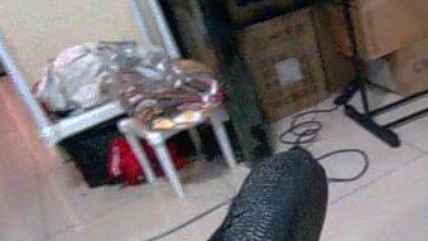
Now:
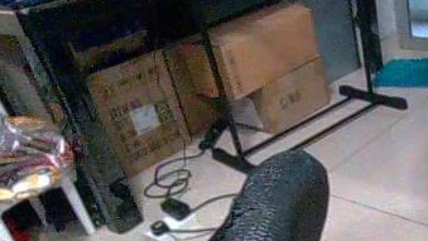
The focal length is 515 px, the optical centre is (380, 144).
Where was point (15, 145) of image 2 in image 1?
[177, 84]
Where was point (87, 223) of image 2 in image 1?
[229, 158]
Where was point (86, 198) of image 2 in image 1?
[232, 136]
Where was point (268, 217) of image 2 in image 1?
on the gripper
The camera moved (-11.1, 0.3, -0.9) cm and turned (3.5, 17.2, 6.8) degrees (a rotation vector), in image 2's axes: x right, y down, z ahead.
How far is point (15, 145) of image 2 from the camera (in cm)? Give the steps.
Match in image 1: (177, 84)
Lens distortion: too large to triangulate
Estimated depth ≈ 129.1 cm
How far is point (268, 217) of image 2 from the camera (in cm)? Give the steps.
Match in image 1: it moves with the camera, so can't triangulate
Estimated depth ≈ 7.3 cm
